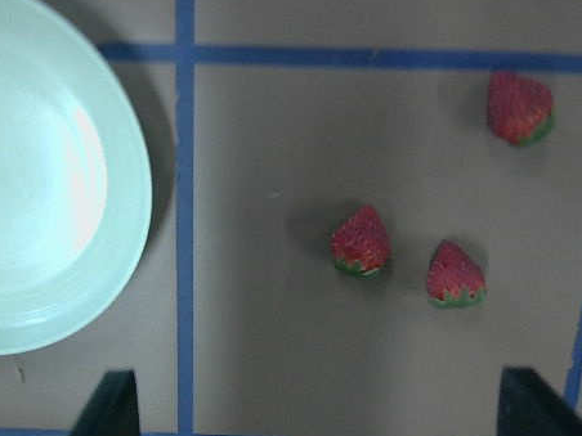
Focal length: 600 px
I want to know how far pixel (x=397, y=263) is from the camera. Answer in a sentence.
In camera coordinates, pixel (x=397, y=263) has a depth of 348mm.
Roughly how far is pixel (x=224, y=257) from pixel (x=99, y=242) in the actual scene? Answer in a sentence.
The real-world distance between pixel (x=224, y=257) and pixel (x=99, y=242) is approximately 70mm.
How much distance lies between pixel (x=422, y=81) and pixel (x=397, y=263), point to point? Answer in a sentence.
The straight-line distance between pixel (x=422, y=81) and pixel (x=397, y=263) is 102mm.
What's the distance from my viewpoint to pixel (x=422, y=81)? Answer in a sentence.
From the lens, pixel (x=422, y=81) is about 320mm away.
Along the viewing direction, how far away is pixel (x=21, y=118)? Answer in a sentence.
Pixel (x=21, y=118) sits 318mm from the camera.
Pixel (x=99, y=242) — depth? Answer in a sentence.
The distance between the lens and pixel (x=99, y=242) is 331mm.
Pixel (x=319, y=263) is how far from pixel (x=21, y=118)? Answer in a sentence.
The vector from pixel (x=21, y=118) to pixel (x=319, y=263) has a length of 181mm.
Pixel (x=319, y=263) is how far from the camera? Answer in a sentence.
The scene depth at pixel (x=319, y=263) is 347mm.
